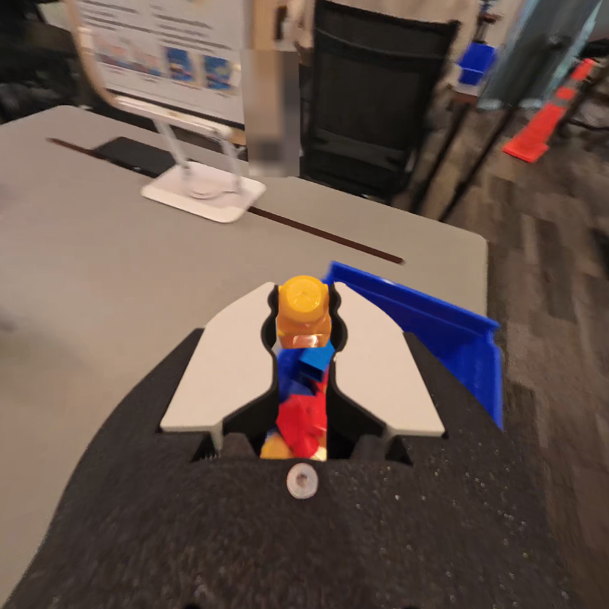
- I want to know how far point x=539, y=57 is from point x=80, y=125. Measure in cm. Tell me briefly.
- About 126.1 centimetres apart.
- I want to know how far point x=88, y=323 is from point x=361, y=116. Measure in cm. Tell me briefly.
- About 114.7 centimetres apart.
- I want to know how far point x=86, y=65 is from point x=404, y=199. Measure in cm. Tell me briefly.
- About 193.8 centimetres apart.
- Point x=86, y=65 closer than point x=88, y=323?
- No
- Point x=539, y=57 is how far from the camera in cm? Tell me briefly.
- Close to 69.3 centimetres.
- Taking point x=60, y=114 as the reference, how far behind it is point x=404, y=199 in depth in cm? Tell me briefly.
- 122.6 centimetres farther.
